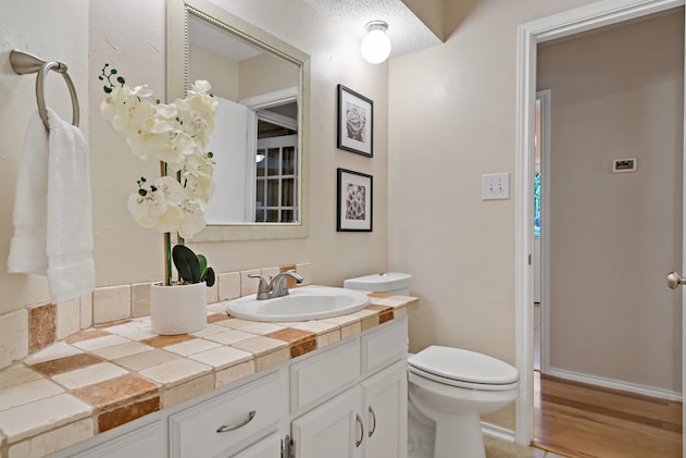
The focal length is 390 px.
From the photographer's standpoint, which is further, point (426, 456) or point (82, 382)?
point (426, 456)

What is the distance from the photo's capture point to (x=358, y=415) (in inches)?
48.1

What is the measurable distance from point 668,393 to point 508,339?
1.39m

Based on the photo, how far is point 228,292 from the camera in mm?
1429

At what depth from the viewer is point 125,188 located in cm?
114

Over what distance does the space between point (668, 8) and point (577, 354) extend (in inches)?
84.5

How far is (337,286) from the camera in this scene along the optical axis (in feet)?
6.54

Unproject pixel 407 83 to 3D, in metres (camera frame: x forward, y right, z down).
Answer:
(2.35, 0.38, -0.87)

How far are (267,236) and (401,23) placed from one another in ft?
4.20

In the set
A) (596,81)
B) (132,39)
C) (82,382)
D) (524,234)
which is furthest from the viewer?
(596,81)

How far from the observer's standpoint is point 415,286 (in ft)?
7.62

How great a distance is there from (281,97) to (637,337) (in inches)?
106

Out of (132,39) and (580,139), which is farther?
(580,139)

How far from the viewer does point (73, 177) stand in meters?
0.79

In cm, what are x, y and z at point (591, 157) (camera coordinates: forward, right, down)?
(273, 172, -50)

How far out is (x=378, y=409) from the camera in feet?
4.35

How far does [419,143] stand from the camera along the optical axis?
2.31 meters

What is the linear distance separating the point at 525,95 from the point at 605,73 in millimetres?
1217

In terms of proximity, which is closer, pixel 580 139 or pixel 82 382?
pixel 82 382

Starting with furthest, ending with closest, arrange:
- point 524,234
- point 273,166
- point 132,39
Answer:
point 524,234
point 273,166
point 132,39

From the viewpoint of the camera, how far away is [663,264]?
2.49m

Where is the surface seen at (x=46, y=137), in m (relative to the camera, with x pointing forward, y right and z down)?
(0.75, -0.57, -0.17)

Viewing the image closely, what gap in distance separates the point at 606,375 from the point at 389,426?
6.83ft
